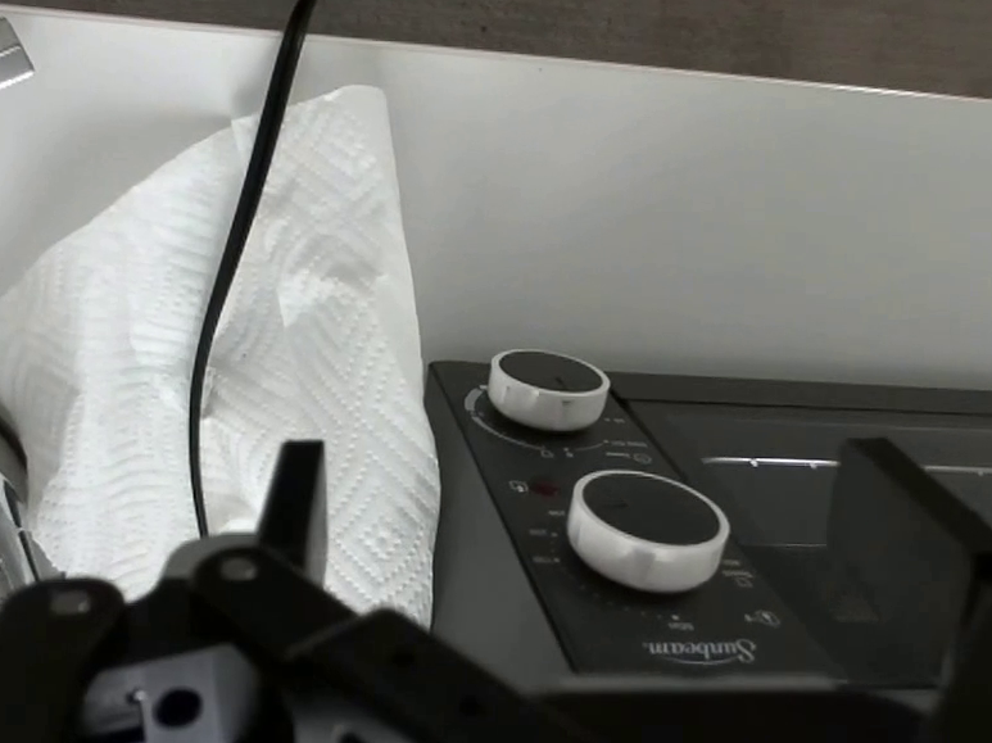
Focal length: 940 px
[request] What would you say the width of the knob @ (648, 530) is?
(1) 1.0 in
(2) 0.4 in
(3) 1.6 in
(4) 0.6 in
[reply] (3) 1.6 in
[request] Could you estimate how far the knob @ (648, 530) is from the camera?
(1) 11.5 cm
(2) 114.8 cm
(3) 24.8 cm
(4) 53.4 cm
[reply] (3) 24.8 cm
